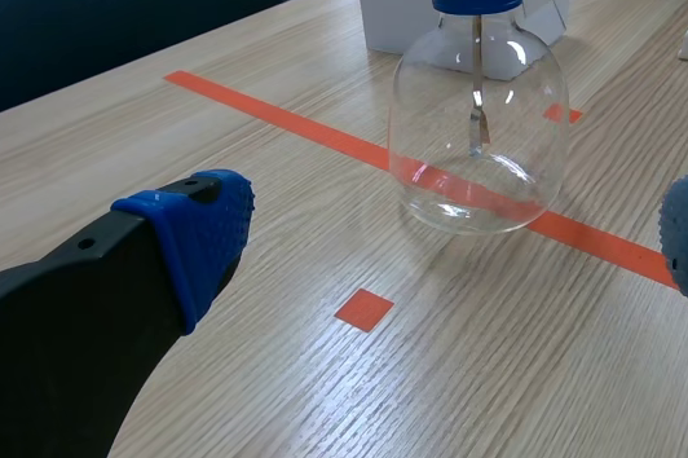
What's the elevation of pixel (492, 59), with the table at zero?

0.095 m

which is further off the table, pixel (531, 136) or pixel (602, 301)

Pixel (531, 136)

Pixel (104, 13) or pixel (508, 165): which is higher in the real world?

Pixel (508, 165)

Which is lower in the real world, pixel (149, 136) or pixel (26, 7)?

Pixel (149, 136)

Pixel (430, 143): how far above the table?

0.062 m

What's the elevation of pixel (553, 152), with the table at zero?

0.053 m

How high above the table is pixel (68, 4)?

0.048 m

